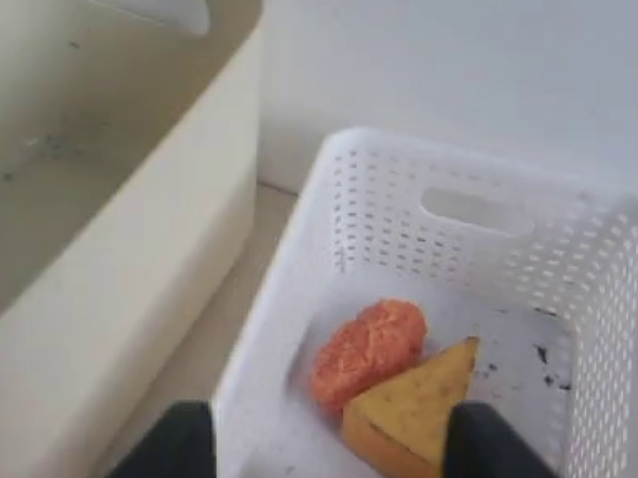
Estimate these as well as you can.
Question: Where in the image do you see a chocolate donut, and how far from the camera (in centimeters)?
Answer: I can't tell, because I don't see any chocolate donut.

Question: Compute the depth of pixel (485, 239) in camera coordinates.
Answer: 39.1 centimeters

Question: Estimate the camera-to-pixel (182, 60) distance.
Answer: 41.2 centimeters

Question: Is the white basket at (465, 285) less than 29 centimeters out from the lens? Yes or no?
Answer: no

